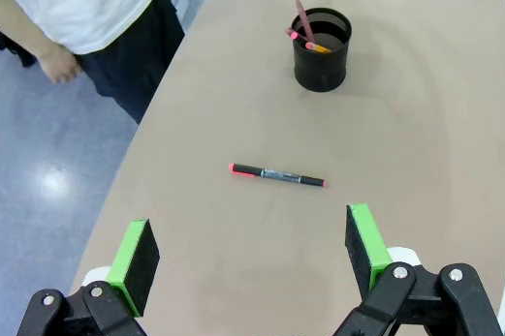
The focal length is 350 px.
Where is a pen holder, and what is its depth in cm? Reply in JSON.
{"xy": [318, 72], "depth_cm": 48.7}
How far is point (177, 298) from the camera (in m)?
0.431
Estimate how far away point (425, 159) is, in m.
0.457
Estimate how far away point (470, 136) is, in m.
0.456
